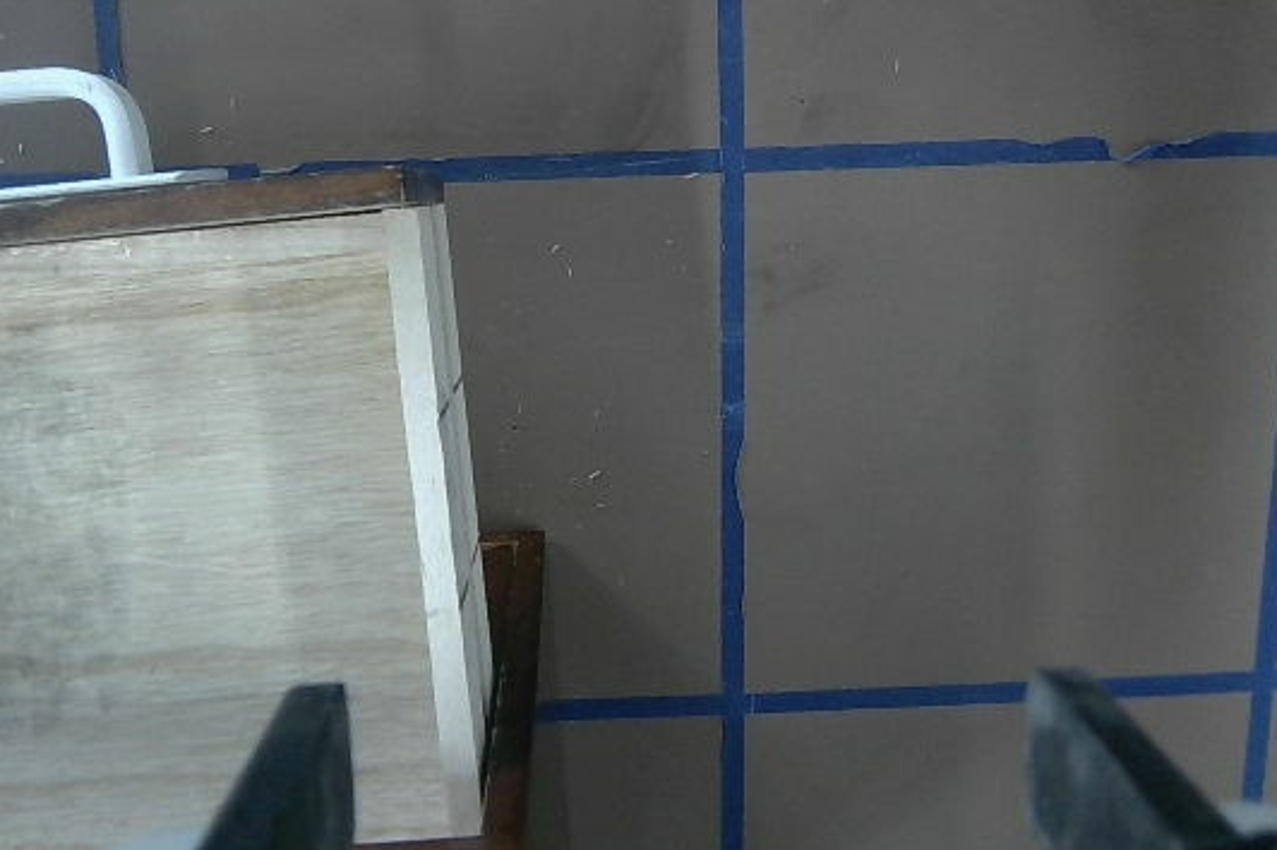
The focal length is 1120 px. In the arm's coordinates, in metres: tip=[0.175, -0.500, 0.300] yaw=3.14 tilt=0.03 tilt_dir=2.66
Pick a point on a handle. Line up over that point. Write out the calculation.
Handle: at (8, 87)
Spot straight below the gripper: (612, 354)
Offset right in the picture ≈ -0.162 m
Offset up in the picture ≈ 0.102 m
Picture right, in the arm's axes = (cos(yaw), sin(yaw)) = (cos(3.14), sin(3.14)) = (-1.000, 0.002)
Picture up, in the arm's axes = (-sin(yaw), cos(yaw)) = (-0.002, -1.000)
Move = offset right × picture right + offset up × picture up = -0.162 × (-1.000, 0.002) + 0.102 × (-0.002, -1.000) = (0.162, -0.102) m
New position = tip + move = (0.175, -0.500) + (0.162, -0.102) = (0.337, -0.602) m
Distance to move = √(0.162² + (-0.102)²) = 0.191 m
Already lined up (within 0.02 m)? 0.191 ≥ 0.02, so no
